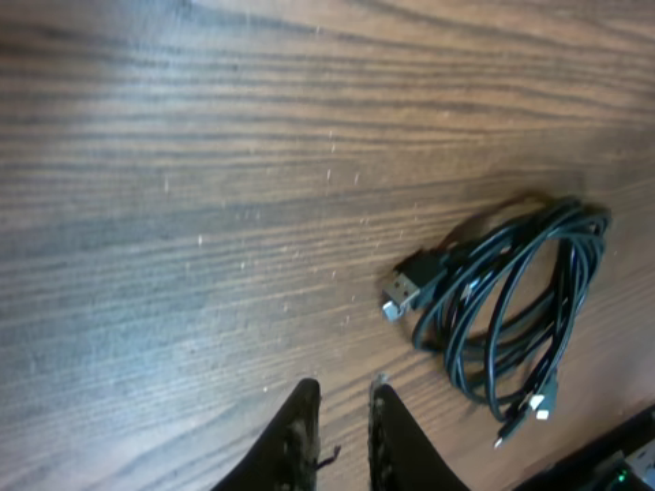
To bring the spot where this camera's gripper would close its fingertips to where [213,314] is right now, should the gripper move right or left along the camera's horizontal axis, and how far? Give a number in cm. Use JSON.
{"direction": "left", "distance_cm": 4.8}

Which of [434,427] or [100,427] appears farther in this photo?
[434,427]

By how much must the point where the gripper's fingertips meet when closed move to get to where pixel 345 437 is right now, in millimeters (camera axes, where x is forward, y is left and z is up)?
(146, -6, -71)

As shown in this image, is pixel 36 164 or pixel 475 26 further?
pixel 475 26

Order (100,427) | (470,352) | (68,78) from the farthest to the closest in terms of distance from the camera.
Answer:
(470,352)
(100,427)
(68,78)

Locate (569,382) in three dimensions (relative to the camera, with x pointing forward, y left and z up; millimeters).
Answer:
(348, -197, -112)

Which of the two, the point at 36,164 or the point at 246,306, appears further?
the point at 246,306

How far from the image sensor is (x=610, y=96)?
231 millimetres

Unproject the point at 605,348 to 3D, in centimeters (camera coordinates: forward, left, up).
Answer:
(35.5, -23.1, -8.6)

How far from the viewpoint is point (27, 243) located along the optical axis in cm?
13.5

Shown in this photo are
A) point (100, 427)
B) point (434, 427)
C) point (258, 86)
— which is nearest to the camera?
point (258, 86)

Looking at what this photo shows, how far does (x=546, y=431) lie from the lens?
362mm

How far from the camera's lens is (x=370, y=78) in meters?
0.163

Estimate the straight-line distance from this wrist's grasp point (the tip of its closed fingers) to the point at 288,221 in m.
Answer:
0.090

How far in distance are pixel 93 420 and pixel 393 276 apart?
0.135 m

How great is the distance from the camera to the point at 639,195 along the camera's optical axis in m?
0.286

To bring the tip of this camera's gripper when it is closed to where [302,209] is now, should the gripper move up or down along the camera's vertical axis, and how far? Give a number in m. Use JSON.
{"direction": "up", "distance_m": 0.048}

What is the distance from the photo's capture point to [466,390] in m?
0.246

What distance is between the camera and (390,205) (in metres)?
0.191

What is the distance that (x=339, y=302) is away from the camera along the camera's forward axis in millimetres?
200

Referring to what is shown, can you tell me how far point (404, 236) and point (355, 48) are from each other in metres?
0.084

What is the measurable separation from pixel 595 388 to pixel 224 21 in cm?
41.2

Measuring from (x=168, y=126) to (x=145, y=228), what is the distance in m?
0.034

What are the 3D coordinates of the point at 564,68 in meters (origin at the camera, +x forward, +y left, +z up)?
(0.207, -0.114, 0.085)

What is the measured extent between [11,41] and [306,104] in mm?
83

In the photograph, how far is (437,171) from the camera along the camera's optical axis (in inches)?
7.71
